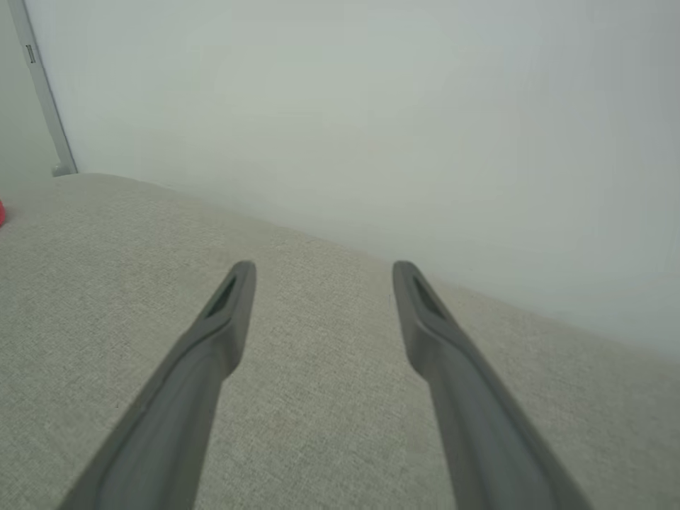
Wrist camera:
Operator: depth of pixel <186, 156>
Tell me briefly.
Robot: Depth: 65.6 cm.
Operator: depth of pixel <564, 399>
Tell me briefly.
Robot: Depth: 24.8 cm.
Operator: depth of pixel <19, 193>
Tell me briefly.
Robot: Depth: 44.6 cm.
